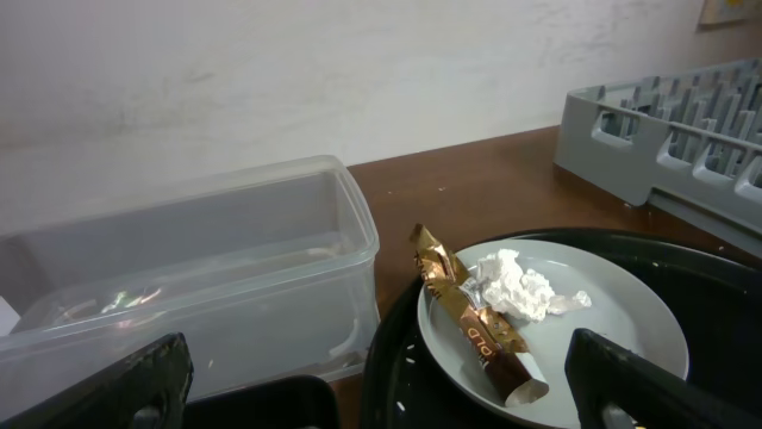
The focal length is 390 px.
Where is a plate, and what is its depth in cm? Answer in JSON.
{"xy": [628, 316], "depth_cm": 30.9}
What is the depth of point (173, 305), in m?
0.223
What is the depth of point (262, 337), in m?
0.256
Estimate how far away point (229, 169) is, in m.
0.593
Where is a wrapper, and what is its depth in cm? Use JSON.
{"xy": [508, 365], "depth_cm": 25.7}
